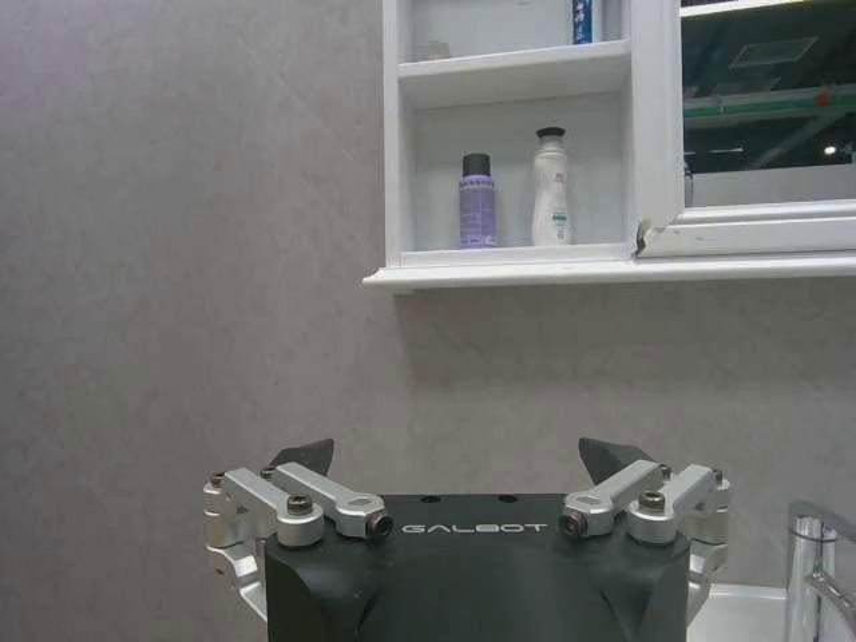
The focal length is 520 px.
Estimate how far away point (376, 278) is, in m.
0.589
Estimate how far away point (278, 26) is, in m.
0.740
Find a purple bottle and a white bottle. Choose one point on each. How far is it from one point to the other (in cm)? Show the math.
Purple bottle: at (476, 183), depth ~ 62.3 cm
White bottle: at (551, 226), depth ~ 61.1 cm
Offset across the image ~ 10.2 cm
Depth offset = 62.3 - 61.1 = 1.2 cm
Distance = sqrt(offset across the image**2 + depth offset**2) = sqrt(10.2**2 + 1.2**2) = 10.3 cm
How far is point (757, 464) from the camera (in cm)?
62.1
